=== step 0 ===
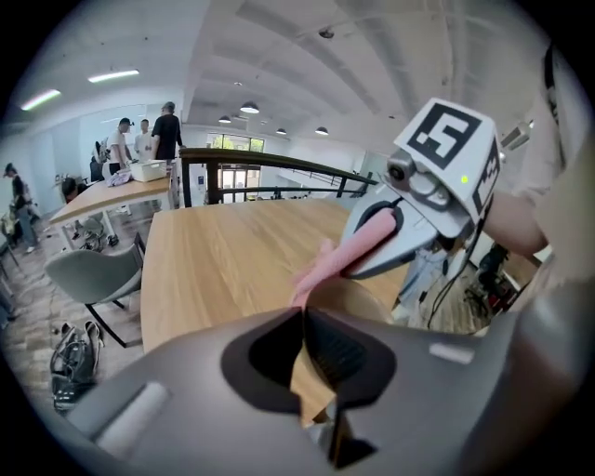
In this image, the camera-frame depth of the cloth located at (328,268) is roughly 0.4 feet.
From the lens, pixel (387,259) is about 0.4 feet away.
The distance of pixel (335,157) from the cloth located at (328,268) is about 23.3 feet.
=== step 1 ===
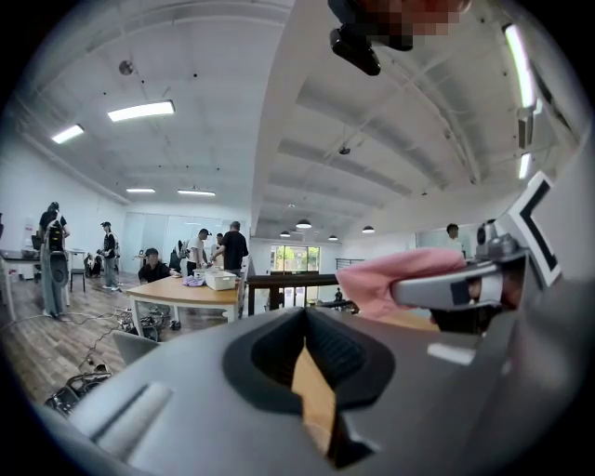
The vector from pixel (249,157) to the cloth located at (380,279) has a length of 14.3 feet.
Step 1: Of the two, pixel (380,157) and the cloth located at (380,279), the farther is pixel (380,157).
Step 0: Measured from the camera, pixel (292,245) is 1.6 feet away.
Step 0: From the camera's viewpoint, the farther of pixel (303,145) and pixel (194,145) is pixel (303,145).
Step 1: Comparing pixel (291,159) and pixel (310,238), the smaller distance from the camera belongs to pixel (291,159).
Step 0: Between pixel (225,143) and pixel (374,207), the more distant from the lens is pixel (225,143).
